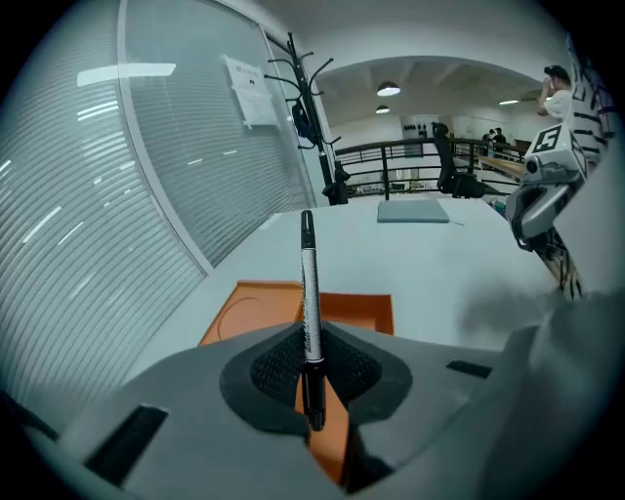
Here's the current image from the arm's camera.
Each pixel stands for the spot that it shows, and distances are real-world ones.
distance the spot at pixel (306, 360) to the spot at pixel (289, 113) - 1.420 m.
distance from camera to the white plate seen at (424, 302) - White plate not found.
